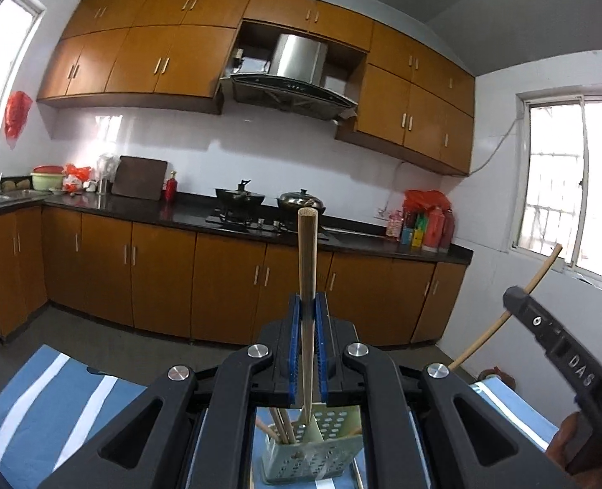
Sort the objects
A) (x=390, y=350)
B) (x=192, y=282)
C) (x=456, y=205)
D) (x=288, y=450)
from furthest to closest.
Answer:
(x=456, y=205), (x=390, y=350), (x=192, y=282), (x=288, y=450)

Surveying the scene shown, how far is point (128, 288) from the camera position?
4.073 feet

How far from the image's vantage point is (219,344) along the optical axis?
1.516 metres

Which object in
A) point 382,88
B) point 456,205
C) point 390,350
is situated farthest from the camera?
point 456,205

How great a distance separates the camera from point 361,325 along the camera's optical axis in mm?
1635

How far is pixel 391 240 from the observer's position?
2.014 m

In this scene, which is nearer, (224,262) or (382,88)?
(224,262)

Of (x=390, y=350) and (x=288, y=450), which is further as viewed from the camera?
(x=390, y=350)

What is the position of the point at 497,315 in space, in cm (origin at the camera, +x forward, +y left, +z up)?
(138.8, -138.2, -51.8)

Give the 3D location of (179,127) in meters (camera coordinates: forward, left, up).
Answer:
(1.601, 0.902, 0.850)

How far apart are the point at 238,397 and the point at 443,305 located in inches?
82.89

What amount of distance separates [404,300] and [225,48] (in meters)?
2.040

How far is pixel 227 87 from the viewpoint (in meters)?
1.363

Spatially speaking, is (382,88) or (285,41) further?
(382,88)

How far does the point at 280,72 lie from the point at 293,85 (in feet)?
0.713

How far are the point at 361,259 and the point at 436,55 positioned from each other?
1.806 meters

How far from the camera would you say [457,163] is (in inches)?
68.71

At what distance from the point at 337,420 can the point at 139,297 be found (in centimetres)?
138.9

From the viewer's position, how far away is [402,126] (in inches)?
62.12

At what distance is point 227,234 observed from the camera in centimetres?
130.3

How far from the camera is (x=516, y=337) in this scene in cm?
117.9

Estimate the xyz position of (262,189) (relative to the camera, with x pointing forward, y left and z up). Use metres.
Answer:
(1.845, 0.282, 0.398)

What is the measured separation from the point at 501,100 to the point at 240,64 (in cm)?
211.0
